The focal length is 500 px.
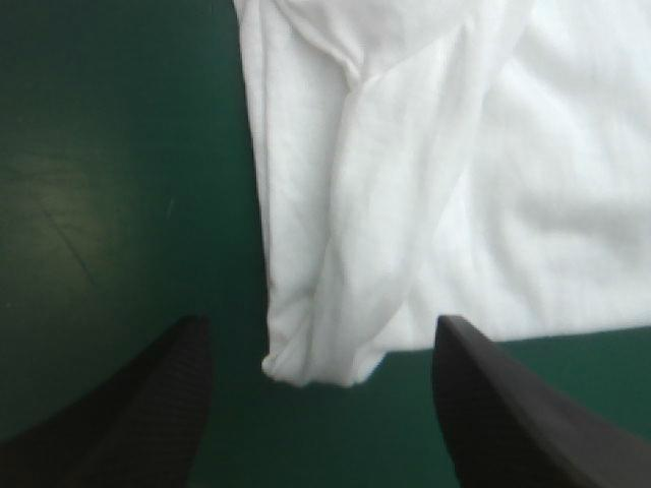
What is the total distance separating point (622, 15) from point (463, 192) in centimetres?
7.2

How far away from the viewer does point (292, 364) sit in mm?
163

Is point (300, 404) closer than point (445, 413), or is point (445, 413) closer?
point (445, 413)

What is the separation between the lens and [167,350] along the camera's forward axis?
0.318 feet

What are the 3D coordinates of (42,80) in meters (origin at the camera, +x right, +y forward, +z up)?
(-0.084, 0.152, 0.041)

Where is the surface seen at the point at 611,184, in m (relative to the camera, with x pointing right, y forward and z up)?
(0.095, 0.167, 0.011)

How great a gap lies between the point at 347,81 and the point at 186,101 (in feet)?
0.163

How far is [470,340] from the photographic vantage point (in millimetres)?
102

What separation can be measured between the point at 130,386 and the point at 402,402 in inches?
4.66

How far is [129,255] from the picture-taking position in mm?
164

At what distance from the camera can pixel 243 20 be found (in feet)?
0.490

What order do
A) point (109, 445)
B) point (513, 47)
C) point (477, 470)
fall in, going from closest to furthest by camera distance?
point (109, 445) → point (477, 470) → point (513, 47)

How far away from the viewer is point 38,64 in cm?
15.1

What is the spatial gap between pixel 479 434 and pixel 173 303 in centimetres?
11.0

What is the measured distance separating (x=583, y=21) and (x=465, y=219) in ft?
0.228

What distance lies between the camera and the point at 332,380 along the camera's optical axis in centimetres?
16.7

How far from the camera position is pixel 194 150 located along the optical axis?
6.23 inches

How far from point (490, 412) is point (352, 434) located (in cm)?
10.6

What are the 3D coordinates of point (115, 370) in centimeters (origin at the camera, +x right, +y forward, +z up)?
(-7.0, 17.2, -5.2)

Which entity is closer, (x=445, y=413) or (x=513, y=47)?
(x=445, y=413)

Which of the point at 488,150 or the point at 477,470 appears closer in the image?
the point at 477,470

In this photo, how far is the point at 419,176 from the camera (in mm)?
153

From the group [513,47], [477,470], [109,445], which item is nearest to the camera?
[109,445]
